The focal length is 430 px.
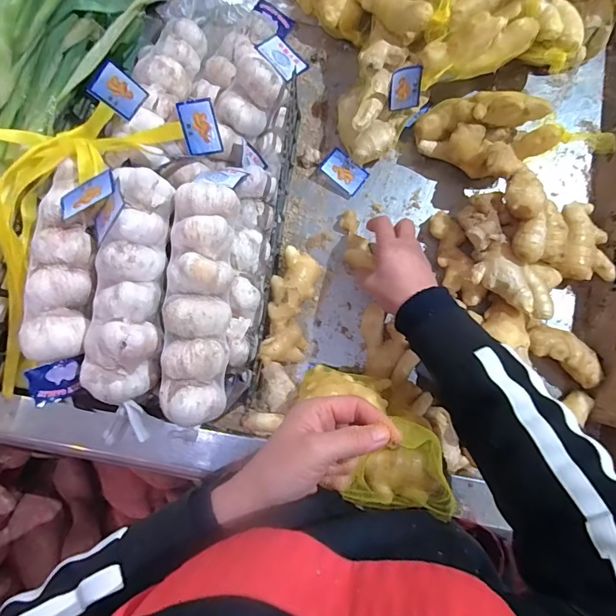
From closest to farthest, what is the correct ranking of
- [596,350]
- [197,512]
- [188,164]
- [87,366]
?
1. [197,512]
2. [87,366]
3. [188,164]
4. [596,350]

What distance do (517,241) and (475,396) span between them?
21.2 centimetres

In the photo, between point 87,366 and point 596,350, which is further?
point 596,350

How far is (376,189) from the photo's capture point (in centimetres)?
56.1

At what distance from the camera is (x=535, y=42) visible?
19.55 inches

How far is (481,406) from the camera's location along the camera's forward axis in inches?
13.98

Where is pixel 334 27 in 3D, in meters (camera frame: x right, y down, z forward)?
(0.036, -0.384, 0.554)

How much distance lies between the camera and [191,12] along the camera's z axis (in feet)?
1.870

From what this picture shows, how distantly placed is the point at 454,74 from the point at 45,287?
20.21 inches

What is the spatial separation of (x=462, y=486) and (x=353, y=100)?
1.583ft

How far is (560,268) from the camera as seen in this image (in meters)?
0.517

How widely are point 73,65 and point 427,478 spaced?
0.571 meters

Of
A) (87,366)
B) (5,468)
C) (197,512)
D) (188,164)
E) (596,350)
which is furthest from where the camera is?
(5,468)

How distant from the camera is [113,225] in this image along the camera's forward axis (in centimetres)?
39.9

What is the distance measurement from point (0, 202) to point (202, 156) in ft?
0.698

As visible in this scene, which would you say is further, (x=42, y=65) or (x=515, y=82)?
(x=515, y=82)

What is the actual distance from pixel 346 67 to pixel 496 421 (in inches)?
20.04

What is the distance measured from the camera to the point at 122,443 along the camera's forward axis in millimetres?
506

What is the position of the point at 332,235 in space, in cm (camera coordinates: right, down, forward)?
(3.3, -9.8, 56.0)

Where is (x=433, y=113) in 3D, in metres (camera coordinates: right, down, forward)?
(0.161, -0.250, 0.521)

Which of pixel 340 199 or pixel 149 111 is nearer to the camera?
pixel 149 111

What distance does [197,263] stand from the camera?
0.394 meters

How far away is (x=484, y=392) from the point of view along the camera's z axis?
353 millimetres
